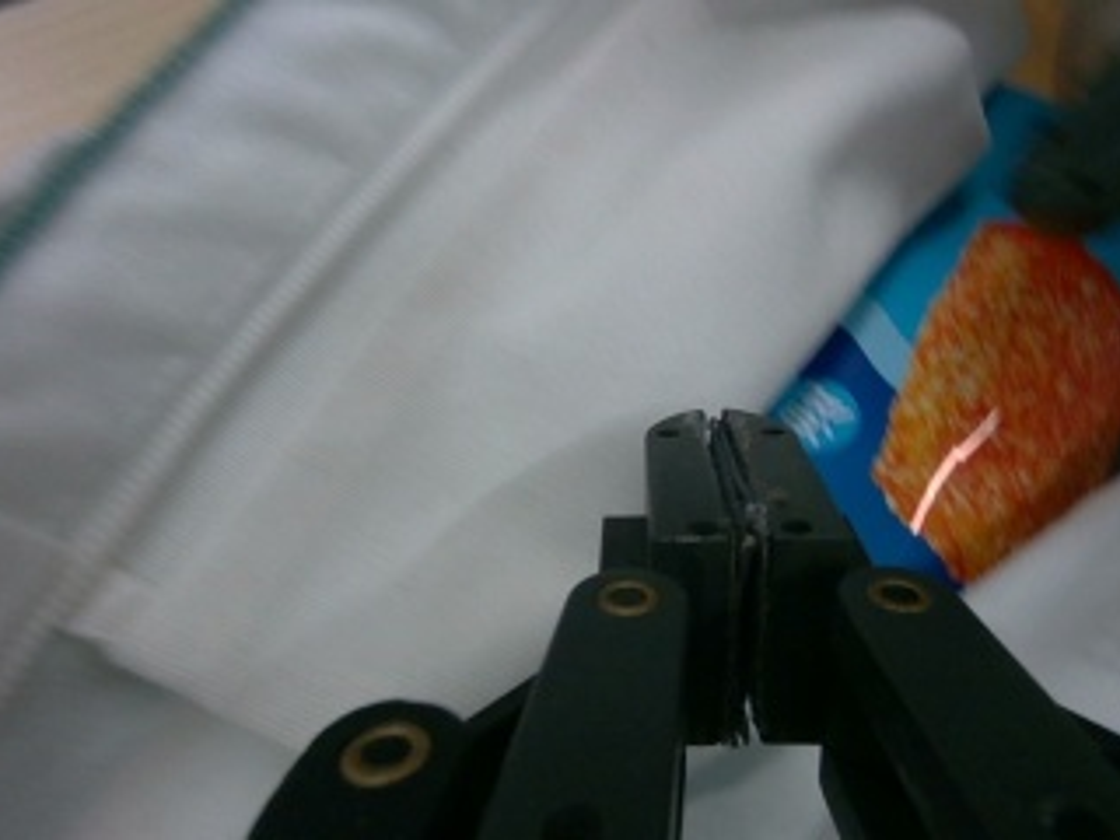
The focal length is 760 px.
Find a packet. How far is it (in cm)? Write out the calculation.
Position in the image: (995, 379)
Edge pixels: (888, 263), (1109, 478)
Span in the image = √((1109 - 888)² + (478 - 263)²) = 308 px
Physical span ≈ 6.5 cm
Depth = focal length · physical span / span in the image = 760 · 6.5 / 308 = 16.0 cm
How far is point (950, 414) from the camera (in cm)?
14.8
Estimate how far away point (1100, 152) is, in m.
0.125
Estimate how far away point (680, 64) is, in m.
0.138
